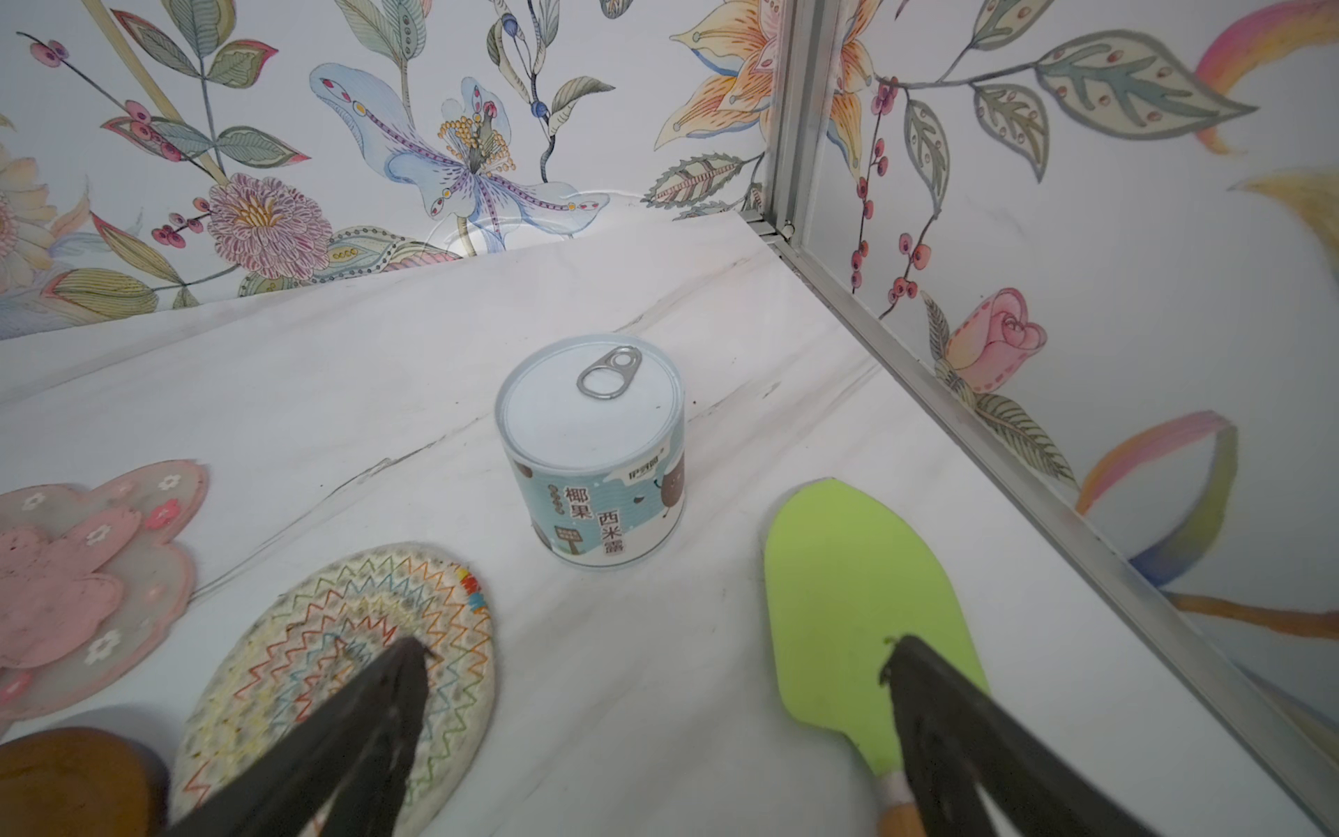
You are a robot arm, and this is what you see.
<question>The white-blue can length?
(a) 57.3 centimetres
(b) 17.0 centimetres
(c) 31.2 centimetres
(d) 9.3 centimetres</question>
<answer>(d) 9.3 centimetres</answer>
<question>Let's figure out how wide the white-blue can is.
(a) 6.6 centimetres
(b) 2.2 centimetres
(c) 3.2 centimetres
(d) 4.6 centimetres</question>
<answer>(a) 6.6 centimetres</answer>
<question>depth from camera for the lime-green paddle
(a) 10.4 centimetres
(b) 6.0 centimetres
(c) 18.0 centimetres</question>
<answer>(c) 18.0 centimetres</answer>
